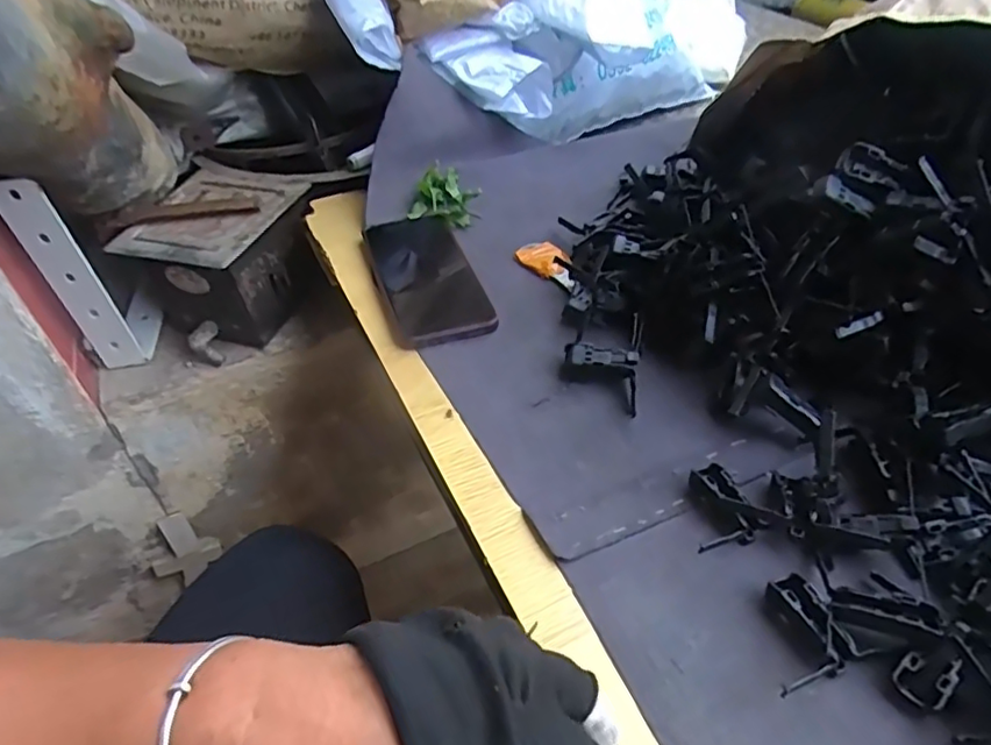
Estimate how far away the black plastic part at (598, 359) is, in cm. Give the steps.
Edges: (635, 313), (634, 416)
Actual span ≈ 7.2 cm
Span in pixels = √((635 - 634)² + (416 - 313)²) = 103 px
Focal length ≈ 660 px
Depth = focal length × actual span / span in pixels = 660 × 7.2 / 103 = 46.1 cm
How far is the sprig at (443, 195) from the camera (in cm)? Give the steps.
Edges: (412, 203), (478, 216)
Actual span ≈ 6.4 cm
Span in pixels = √((478 - 412)² + (216 - 203)²) = 67 px
Depth = focal length × actual span / span in pixels = 660 × 6.4 / 67 = 63.0 cm
